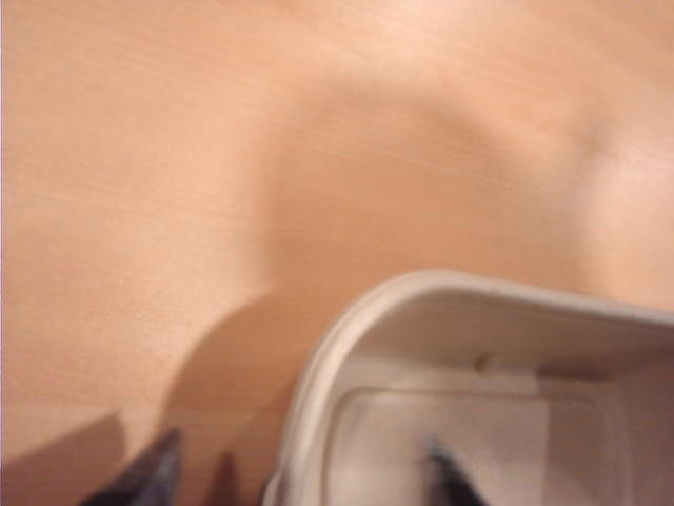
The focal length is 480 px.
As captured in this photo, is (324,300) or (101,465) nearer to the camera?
(101,465)

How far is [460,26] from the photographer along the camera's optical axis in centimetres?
20.7

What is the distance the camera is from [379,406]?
15.5 centimetres

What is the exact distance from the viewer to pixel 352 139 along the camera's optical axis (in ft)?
0.58

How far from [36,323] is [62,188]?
37mm

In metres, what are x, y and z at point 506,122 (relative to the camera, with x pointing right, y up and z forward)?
(0.070, 0.058, 0.210)

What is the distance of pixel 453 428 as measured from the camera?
16.5 centimetres

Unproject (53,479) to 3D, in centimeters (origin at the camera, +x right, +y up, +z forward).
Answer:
(-7.6, -5.8, 12.4)

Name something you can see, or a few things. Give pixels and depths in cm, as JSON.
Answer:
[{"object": "tray", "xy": [463, 423], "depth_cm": 16.7}]

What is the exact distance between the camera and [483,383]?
0.563 ft

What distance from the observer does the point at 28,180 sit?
0.13 meters

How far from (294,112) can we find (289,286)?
61 mm

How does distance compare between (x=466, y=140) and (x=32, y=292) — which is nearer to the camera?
(x=32, y=292)

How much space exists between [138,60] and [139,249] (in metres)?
0.06

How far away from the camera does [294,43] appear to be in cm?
17.2

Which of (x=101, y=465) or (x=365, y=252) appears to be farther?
(x=365, y=252)

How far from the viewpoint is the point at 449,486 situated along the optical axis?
8.2 cm
